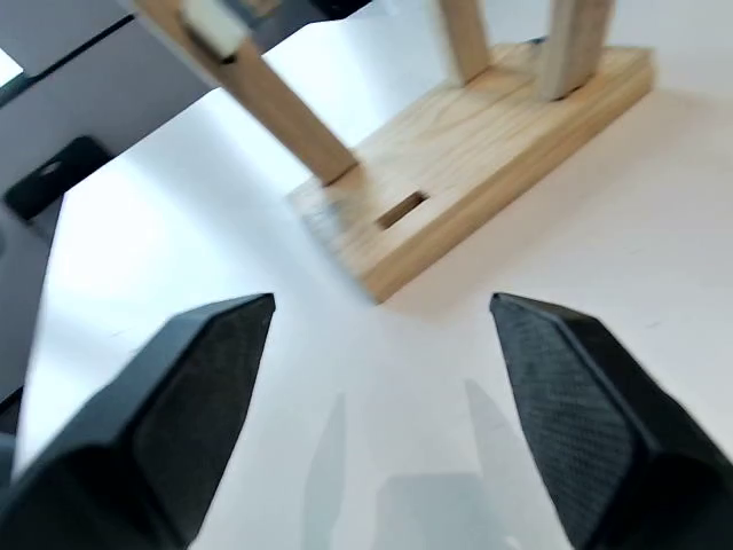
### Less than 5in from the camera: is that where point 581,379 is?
Yes

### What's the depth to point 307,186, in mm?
Maybe 276mm.

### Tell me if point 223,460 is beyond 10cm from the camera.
No

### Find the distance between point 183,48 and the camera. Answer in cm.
19.0cm, roughly.

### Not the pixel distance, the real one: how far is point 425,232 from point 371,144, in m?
Around 0.124m.

